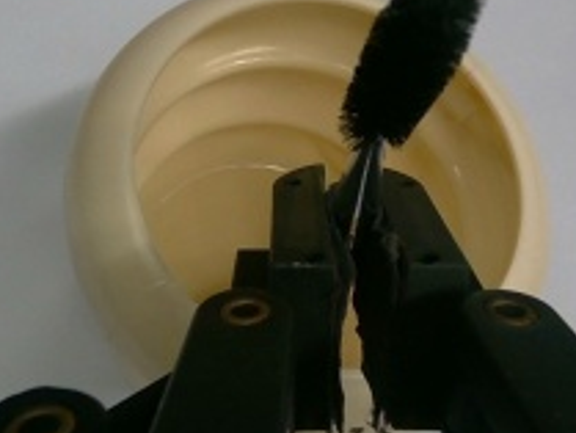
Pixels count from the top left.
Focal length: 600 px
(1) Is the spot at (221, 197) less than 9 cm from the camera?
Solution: Nope
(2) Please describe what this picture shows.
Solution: A black robotic gripper holds a black bristle brush above a glossy cream-coloured bowl-like container on a pale surface.
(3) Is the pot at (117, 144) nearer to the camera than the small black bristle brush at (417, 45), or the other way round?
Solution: The small black bristle brush
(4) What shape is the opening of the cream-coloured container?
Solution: The opening is round.
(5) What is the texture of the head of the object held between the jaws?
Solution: Bristly and fuzzy
